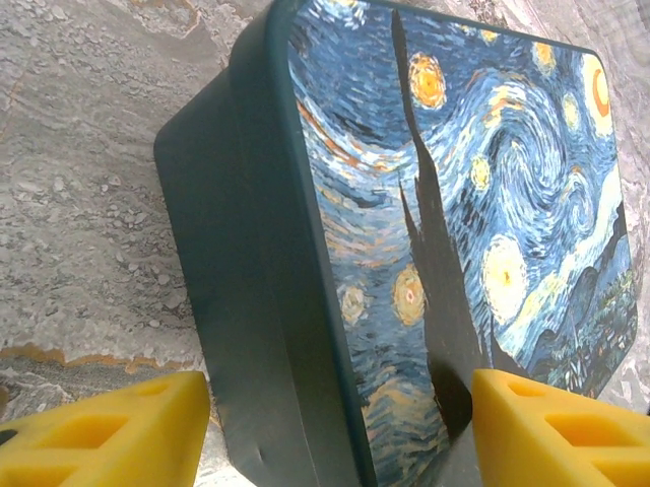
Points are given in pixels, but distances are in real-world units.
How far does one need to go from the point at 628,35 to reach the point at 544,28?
252 millimetres

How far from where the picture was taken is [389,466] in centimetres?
7.0

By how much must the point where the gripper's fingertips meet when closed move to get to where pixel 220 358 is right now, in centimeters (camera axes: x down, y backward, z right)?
(-0.4, -1.4, -2.9)

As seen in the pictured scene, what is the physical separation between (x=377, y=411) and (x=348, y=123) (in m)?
0.05

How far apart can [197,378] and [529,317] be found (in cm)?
8.6

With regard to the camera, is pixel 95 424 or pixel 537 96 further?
pixel 537 96

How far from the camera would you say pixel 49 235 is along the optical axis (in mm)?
103

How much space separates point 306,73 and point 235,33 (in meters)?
0.09

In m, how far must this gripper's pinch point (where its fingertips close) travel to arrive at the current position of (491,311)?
0.04

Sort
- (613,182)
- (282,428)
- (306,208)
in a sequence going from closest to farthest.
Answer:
1. (306,208)
2. (282,428)
3. (613,182)

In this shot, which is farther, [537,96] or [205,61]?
[205,61]

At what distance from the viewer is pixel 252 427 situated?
0.325 ft

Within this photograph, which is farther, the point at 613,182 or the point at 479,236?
the point at 613,182

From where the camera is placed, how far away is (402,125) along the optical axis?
0.255 feet

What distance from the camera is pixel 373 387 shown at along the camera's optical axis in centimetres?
6.9

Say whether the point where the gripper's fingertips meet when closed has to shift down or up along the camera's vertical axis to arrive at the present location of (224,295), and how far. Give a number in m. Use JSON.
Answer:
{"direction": "up", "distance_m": 0.022}

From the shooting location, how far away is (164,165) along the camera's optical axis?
0.11 meters

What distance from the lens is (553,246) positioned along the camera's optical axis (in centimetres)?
11.7

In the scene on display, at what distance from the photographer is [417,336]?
7.7 cm

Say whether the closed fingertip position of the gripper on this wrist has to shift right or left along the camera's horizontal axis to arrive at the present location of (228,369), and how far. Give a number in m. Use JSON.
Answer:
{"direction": "left", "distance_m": 0.027}

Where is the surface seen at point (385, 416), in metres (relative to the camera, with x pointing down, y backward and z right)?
(0.031, -0.070, 0.011)

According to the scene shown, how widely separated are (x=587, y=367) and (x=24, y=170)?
0.583 ft

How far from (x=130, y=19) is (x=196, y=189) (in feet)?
0.21

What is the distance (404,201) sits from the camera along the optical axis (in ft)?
0.25

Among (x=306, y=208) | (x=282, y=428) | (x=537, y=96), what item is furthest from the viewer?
(x=537, y=96)

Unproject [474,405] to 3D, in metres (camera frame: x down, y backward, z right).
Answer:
(0.035, -0.086, 0.033)

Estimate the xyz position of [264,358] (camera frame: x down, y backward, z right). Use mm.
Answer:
(24, -84, -12)
